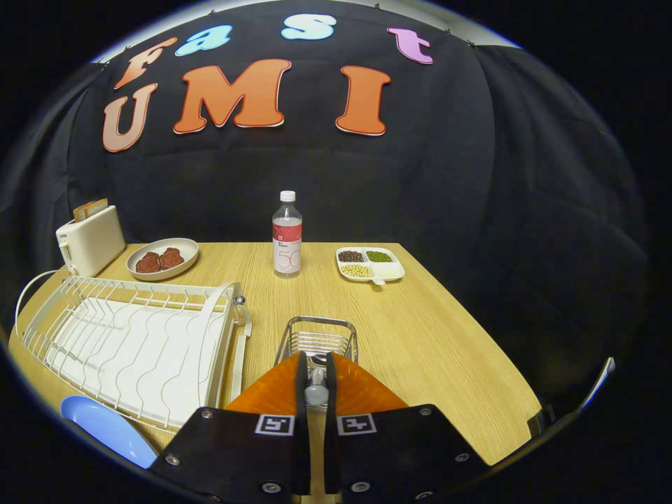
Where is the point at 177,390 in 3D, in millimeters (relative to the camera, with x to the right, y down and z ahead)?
(-185, 190, 173)

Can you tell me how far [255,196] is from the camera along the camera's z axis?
63.5 centimetres

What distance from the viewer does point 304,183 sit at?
643 millimetres

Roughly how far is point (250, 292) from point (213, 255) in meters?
0.210

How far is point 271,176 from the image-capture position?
61.6 cm

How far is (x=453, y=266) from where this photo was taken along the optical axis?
2.570 ft

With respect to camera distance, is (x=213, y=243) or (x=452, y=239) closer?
(x=213, y=243)

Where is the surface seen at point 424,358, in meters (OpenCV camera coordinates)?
(0.129, 0.168, 0.272)

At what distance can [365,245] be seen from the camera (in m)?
0.661

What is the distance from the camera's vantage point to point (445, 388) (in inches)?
8.59

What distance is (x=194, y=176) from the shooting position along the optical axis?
56.7 cm

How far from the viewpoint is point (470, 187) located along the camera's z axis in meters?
0.661

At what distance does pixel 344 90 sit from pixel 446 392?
81.3 cm

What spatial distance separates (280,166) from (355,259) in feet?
1.219

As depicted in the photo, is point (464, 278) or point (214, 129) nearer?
point (214, 129)

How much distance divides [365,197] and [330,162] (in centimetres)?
16.5

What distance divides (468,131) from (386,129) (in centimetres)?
31.1

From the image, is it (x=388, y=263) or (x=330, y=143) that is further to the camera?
(x=330, y=143)

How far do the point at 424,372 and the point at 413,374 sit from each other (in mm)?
17

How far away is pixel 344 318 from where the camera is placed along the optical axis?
0.355 meters

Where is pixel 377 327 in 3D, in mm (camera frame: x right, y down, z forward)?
(67, 134, 335)
